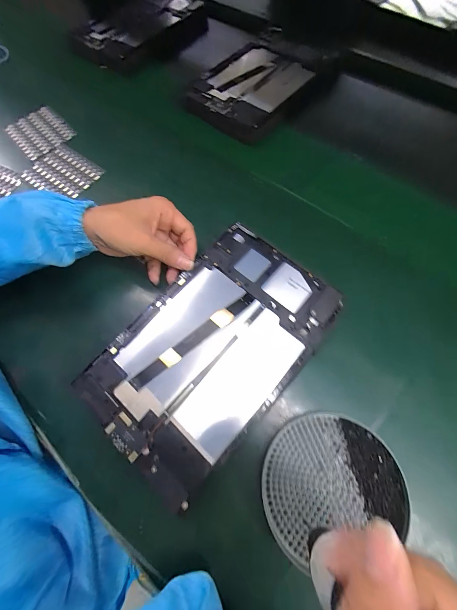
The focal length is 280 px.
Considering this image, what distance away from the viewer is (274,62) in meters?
0.44

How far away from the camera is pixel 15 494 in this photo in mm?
244

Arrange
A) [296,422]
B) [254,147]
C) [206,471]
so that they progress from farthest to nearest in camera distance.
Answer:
[254,147]
[296,422]
[206,471]

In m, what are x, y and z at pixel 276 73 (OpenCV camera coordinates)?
(0.077, -0.368, 0.418)

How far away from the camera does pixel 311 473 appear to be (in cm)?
25.1

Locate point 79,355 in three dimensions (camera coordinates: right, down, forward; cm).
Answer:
(-19.1, 6.3, 36.2)

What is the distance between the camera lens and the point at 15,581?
0.24 m

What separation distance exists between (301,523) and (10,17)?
1.11m

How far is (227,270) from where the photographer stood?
0.30m

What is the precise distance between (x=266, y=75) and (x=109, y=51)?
0.29 m

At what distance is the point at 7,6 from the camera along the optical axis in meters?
0.62

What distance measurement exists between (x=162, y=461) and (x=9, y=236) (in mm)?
241

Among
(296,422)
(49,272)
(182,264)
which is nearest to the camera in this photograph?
(296,422)

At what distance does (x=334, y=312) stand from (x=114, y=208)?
24.0 centimetres

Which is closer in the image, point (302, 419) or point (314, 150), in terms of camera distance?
point (302, 419)

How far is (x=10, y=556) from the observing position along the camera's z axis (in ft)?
0.79

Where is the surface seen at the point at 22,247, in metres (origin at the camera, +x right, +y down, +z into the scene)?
(-0.190, -0.054, 0.255)

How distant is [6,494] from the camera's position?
23.3cm

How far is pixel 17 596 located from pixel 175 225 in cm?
33.9

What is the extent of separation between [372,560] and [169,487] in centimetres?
16.9

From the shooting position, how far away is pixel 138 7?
56.4 cm

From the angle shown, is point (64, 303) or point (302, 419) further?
point (64, 303)

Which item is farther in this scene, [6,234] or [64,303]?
[64,303]
